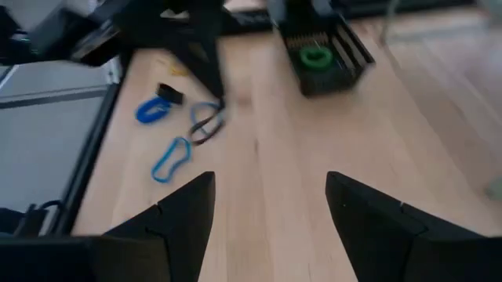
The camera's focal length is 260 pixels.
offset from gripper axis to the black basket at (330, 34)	right: 14 cm, up: 7 cm
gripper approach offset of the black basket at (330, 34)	41 cm
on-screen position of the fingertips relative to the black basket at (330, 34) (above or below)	below
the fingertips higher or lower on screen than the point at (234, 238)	higher
